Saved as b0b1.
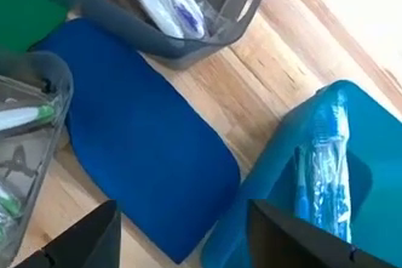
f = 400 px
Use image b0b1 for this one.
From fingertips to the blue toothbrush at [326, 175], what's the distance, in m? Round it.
0.23 m
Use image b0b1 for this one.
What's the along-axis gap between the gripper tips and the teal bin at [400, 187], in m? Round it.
0.21 m
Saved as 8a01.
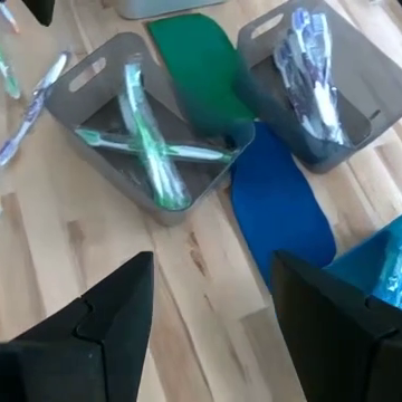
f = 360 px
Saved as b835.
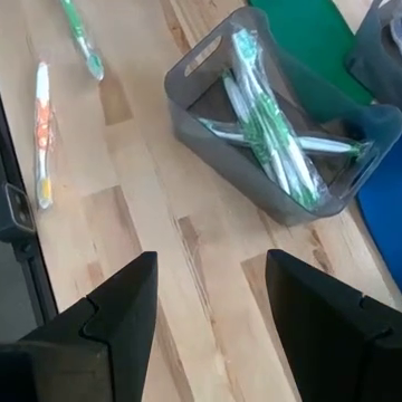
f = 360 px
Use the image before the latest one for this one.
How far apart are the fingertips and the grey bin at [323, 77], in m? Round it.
0.38 m
